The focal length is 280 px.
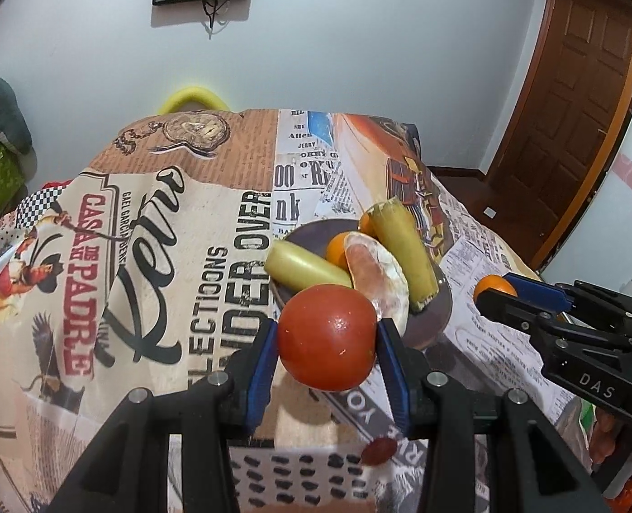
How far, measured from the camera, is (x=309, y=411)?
0.630ft

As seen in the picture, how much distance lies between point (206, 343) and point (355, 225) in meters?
0.228

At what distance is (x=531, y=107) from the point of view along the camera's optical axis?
1.321 meters

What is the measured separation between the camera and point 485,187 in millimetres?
1909

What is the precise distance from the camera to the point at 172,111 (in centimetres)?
98.0

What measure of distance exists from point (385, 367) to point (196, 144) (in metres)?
0.452

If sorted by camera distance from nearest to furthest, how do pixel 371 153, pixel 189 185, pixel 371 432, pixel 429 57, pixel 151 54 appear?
pixel 371 432 < pixel 189 185 < pixel 371 153 < pixel 151 54 < pixel 429 57

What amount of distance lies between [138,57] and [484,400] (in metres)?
1.374

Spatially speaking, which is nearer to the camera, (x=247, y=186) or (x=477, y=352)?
(x=477, y=352)

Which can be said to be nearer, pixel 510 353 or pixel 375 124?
pixel 510 353

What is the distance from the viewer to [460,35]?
1.068 metres

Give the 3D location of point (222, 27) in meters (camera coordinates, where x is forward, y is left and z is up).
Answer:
(0.813, 0.403, 0.946)

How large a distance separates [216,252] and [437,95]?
5.478 ft

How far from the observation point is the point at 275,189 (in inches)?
16.07

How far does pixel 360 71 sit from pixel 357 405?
56.26 inches

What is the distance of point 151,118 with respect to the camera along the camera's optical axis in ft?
1.421

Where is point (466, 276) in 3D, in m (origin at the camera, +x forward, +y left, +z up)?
(0.322, -0.194, -0.027)

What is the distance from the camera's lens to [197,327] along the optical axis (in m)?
0.224

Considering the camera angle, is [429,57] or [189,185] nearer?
[189,185]

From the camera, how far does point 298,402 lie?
197mm

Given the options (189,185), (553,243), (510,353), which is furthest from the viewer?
(553,243)

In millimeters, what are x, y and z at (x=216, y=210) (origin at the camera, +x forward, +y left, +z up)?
(350, 132, 61)

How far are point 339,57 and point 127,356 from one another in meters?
1.385
